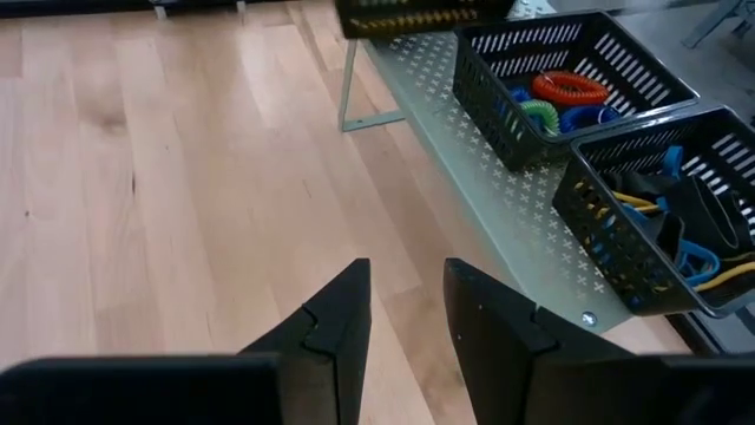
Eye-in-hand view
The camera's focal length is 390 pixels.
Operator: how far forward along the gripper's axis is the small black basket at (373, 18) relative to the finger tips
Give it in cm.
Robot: 23.4 centimeters.
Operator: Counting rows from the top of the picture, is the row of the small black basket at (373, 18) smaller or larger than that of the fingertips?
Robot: Smaller.
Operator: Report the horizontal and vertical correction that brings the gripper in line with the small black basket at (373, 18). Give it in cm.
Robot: Left 1.3 centimeters; up 9.1 centimeters.
